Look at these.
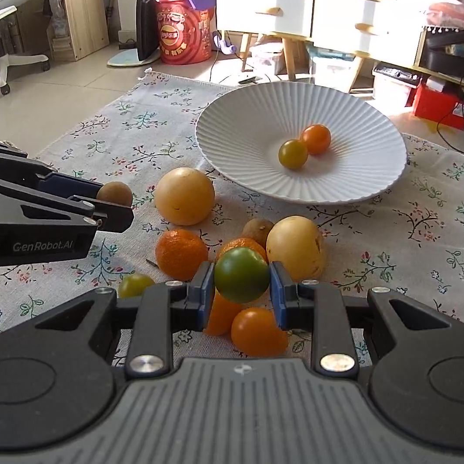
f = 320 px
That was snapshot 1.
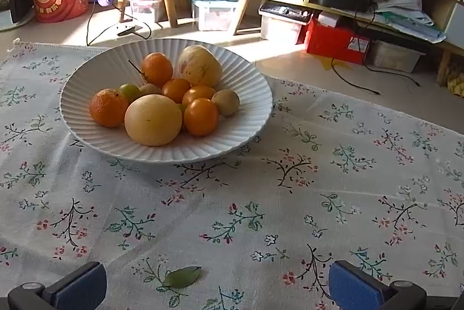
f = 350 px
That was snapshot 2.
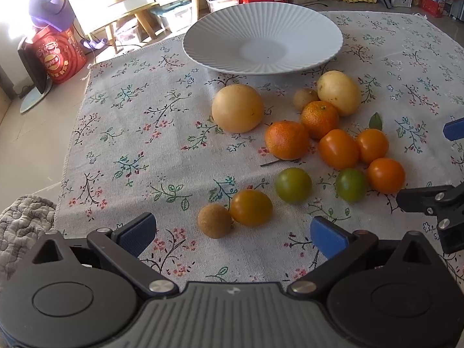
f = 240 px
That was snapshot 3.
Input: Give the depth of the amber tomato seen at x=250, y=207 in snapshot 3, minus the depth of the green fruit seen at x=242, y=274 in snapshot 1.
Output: 3.8cm
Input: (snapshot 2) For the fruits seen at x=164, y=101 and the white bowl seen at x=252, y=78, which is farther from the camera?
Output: the white bowl
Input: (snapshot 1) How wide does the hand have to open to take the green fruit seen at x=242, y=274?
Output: 2.4cm
